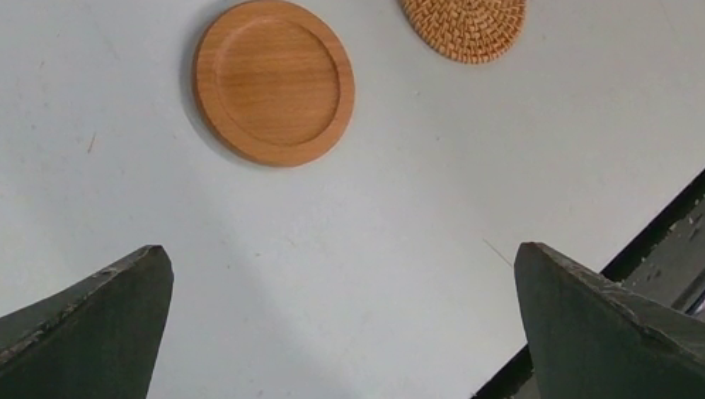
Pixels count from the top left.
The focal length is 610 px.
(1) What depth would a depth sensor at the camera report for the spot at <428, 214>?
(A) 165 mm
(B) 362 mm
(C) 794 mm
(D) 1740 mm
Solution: (B) 362 mm
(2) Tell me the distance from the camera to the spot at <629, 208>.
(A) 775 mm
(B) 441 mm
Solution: (B) 441 mm
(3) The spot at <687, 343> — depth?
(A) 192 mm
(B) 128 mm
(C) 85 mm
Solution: (C) 85 mm
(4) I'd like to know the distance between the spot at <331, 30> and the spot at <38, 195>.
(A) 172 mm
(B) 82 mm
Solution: (A) 172 mm
